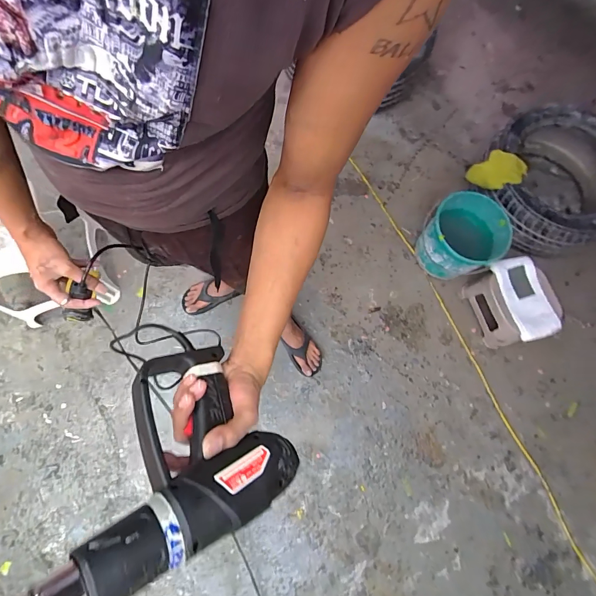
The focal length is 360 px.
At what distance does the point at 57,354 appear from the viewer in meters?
1.359

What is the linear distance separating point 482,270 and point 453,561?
104.3 centimetres

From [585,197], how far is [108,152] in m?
1.919

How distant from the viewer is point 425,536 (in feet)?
4.029

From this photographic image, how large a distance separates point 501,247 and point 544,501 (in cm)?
89.6

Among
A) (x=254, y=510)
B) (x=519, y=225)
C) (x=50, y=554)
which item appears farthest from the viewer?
(x=519, y=225)

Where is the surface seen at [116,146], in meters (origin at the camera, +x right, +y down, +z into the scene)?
(-0.164, -0.137, 0.321)

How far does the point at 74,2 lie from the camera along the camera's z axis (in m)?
0.215

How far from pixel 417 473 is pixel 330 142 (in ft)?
4.223

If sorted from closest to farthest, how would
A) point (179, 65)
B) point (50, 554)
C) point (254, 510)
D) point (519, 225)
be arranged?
point (179, 65) < point (254, 510) < point (50, 554) < point (519, 225)

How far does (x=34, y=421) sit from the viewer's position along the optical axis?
1.287m

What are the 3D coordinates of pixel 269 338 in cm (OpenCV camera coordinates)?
(-3.4, 4.9, 43.1)

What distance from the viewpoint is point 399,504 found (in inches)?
49.13

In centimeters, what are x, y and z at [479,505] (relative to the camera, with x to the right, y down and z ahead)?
(62.8, 71.7, 123.0)

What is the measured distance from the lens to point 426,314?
1.524 metres

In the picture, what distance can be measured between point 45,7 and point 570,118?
204.2 cm

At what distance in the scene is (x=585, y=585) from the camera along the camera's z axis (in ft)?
3.840

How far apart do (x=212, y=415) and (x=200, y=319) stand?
1.068 meters

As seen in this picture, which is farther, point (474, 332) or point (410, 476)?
point (474, 332)

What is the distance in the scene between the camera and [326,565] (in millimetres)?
1198

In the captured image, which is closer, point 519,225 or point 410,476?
point 410,476

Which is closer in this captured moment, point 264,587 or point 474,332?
point 264,587

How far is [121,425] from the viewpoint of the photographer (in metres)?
1.300
